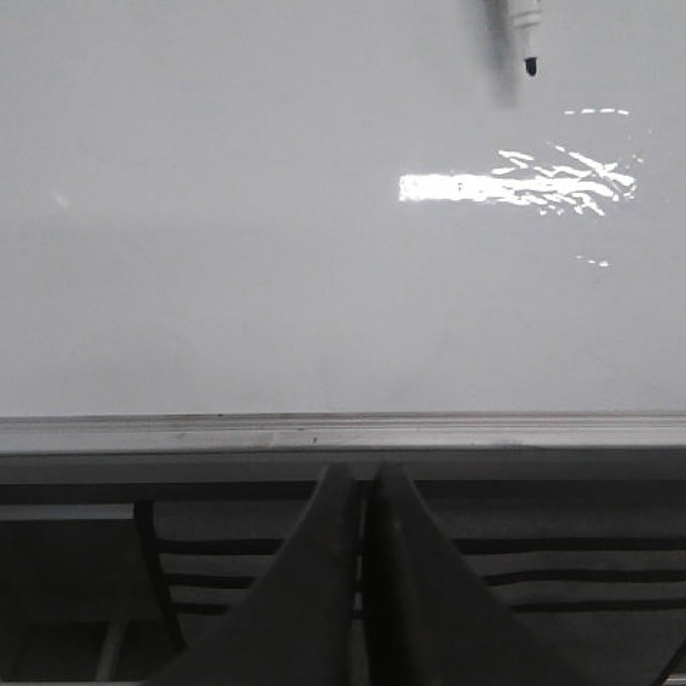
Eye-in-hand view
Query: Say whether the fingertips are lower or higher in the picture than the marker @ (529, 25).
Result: Lower
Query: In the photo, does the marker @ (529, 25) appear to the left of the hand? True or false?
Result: False
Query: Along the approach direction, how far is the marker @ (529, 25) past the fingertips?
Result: 9.4 inches
